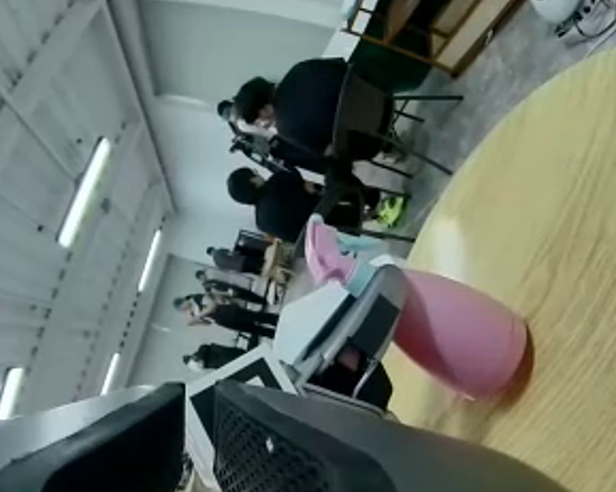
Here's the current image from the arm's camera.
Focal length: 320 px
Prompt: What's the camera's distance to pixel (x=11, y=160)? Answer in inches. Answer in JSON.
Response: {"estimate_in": 63.1}

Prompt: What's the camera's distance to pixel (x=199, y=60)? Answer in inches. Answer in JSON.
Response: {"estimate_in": 115.8}

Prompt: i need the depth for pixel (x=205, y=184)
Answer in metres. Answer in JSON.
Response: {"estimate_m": 3.734}

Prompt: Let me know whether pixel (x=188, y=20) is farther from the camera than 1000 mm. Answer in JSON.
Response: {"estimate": true}

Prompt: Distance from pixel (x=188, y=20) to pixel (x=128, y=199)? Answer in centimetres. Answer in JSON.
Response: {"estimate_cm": 215.5}

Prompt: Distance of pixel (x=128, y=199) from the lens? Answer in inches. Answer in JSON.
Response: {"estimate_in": 133.8}

